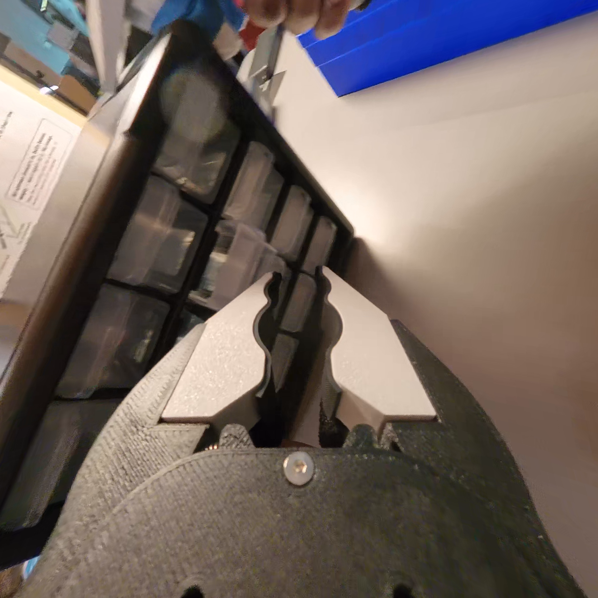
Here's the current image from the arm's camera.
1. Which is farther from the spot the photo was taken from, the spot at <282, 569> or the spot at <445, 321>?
The spot at <445, 321>.
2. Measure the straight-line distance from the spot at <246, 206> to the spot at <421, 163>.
20.3cm.
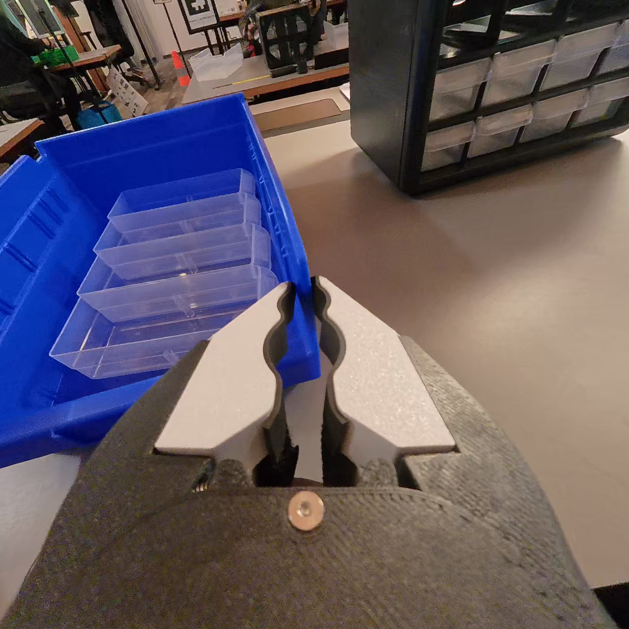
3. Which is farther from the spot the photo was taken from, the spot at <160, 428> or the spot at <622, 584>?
The spot at <622, 584>.
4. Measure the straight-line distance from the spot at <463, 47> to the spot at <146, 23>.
676.8cm.
